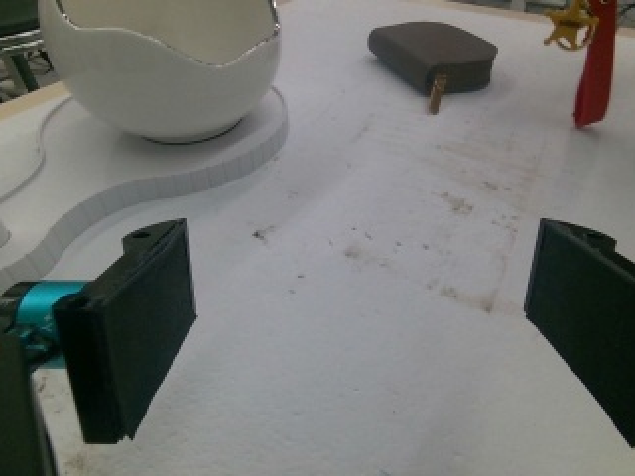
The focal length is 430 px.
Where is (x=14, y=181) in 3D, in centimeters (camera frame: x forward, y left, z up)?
(25.9, 18.2, 3.4)

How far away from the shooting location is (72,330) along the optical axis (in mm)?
66

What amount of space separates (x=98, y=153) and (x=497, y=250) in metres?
0.243

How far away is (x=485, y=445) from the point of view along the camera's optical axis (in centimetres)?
14.9

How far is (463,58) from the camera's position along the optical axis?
0.351 m

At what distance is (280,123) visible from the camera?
0.988ft

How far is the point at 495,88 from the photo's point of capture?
383 millimetres

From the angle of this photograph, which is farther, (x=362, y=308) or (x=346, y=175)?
(x=346, y=175)

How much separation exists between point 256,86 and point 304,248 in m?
0.106

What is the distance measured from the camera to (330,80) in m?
0.392

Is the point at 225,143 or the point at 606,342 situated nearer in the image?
the point at 606,342

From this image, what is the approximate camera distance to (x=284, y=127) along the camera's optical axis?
30.9 cm

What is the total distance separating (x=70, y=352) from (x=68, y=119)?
0.968 ft

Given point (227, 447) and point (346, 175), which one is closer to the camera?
point (227, 447)

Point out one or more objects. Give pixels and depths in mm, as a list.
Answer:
- pouch [431, 50]: 363 mm
- strap [594, 60]: 290 mm

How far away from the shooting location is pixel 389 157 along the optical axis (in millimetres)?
293

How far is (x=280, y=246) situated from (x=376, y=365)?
3.24 inches

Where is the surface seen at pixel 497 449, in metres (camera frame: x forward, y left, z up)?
(0.148, -0.062, -0.073)
